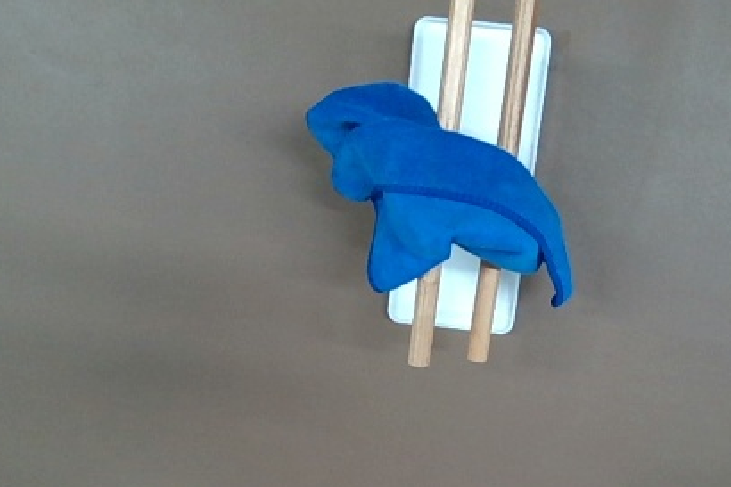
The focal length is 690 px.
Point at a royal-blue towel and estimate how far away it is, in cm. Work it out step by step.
Pixel: (443, 188)
Opposite edges: (374, 226), (524, 168)
Apparent size = √((524 - 374)² + (226 - 168)²) = 161 px
Actual size ≈ 10.1 cm
Depth = focal length × actual size / apparent size = 690 × 10.1 / 161 = 43.3 cm
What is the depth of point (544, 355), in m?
0.59
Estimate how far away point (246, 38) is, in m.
0.54
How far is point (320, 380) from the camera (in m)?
0.60
